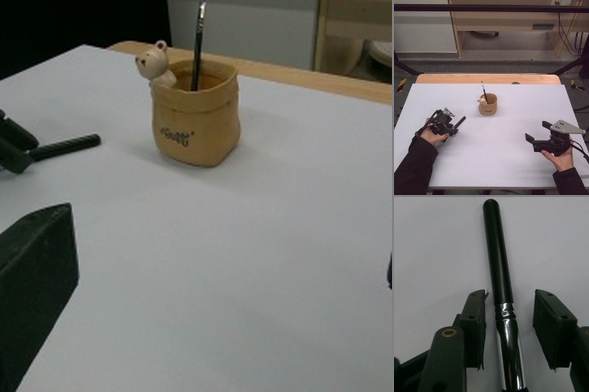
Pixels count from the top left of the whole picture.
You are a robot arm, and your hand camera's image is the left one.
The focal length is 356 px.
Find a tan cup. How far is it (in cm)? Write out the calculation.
Pixel: (193, 123)
Opposite edges: (152, 115), (237, 111)
Apparent size = sqrt((237 - 152)^2 + (115 - 111)^2) = 85 px
Real size ≈ 7.7 cm
Depth = focal length * real size / apparent size = 356 * 7.7 / 85 = 32.2 cm
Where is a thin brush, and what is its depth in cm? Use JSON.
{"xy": [198, 52], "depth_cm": 32.9}
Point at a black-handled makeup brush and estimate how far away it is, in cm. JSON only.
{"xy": [61, 147], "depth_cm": 37.4}
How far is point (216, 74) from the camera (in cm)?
33.2
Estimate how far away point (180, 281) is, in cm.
24.0
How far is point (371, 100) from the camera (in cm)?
43.6
